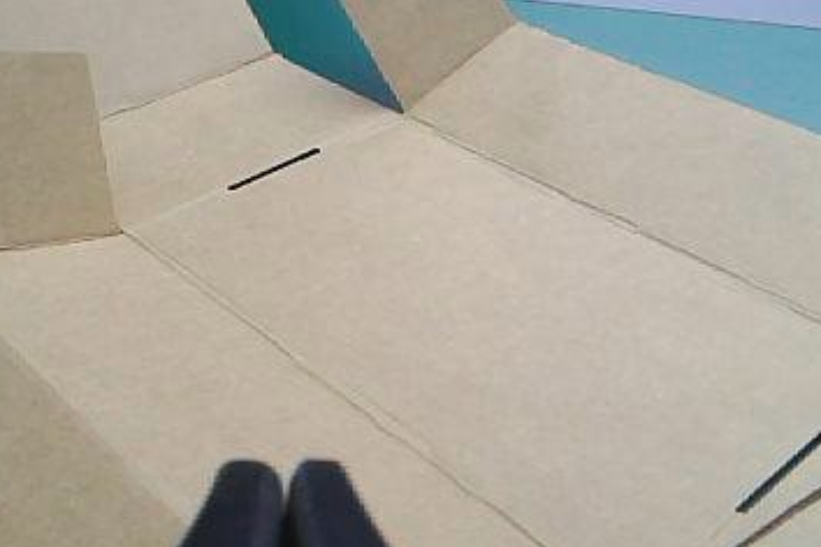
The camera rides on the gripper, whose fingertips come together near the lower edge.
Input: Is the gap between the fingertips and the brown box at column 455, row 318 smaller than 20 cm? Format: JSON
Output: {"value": false}
